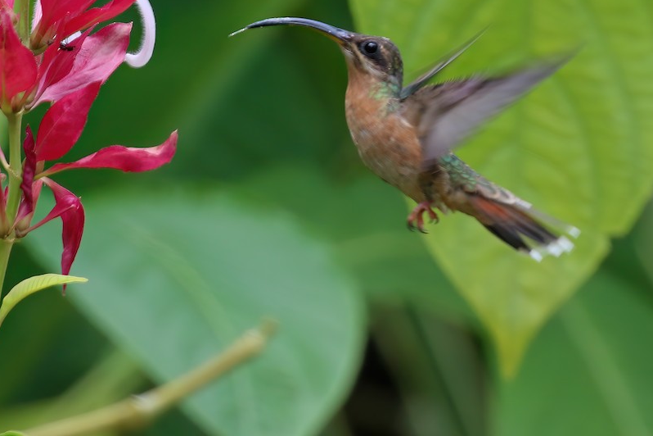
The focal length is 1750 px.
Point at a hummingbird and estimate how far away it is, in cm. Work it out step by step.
Location: (431, 135)
Opposite edges: (272, 17), (561, 253)
Span in the image = √((561 − 272)² + (253 − 17)²) = 373 px
True span ≈ 9.4 cm
Distance = focal length × true span / span in the image = 1750 × 9.4 / 373 = 44.1 cm
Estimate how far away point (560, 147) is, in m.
0.500
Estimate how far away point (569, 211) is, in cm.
49.8
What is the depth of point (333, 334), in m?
0.604
